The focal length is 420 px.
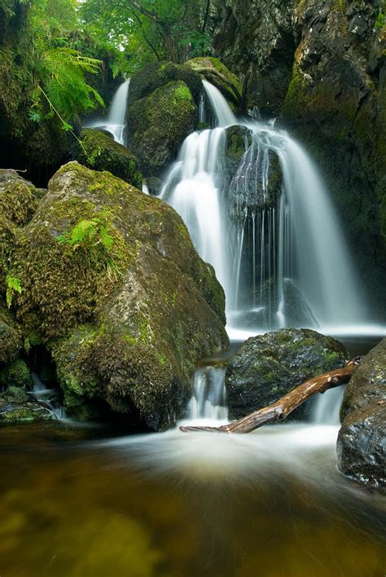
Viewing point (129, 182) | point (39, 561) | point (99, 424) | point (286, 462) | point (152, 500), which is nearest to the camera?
point (39, 561)

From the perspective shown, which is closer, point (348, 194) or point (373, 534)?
point (373, 534)

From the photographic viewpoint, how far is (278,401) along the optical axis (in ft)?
13.5

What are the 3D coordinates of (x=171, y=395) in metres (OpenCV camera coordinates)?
(-0.21, 1.05, 4.17)

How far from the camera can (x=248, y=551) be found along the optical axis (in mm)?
2271

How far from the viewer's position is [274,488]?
3.10m

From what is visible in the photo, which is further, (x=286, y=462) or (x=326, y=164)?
(x=326, y=164)

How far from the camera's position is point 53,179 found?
5.44m

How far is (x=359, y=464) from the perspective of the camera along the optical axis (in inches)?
121

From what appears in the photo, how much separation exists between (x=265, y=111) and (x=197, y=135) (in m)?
4.28

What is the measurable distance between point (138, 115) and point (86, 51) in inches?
185

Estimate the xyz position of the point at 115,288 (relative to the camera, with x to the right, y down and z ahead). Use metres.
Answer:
(-0.83, 0.00, 4.54)

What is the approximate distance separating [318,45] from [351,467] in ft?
35.5

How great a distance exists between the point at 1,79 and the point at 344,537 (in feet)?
22.3

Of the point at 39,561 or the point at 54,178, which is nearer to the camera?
the point at 39,561

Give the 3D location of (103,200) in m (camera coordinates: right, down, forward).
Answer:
(-1.14, -1.11, 5.37)

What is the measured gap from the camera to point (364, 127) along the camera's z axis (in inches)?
363

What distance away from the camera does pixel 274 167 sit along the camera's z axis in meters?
10.7

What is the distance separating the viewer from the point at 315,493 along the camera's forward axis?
299 centimetres

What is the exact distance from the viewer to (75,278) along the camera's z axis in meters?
4.52

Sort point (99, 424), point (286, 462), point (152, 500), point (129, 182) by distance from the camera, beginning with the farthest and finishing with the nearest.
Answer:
point (129, 182)
point (99, 424)
point (286, 462)
point (152, 500)

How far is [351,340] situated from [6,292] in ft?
20.3

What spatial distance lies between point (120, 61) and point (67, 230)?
611 inches
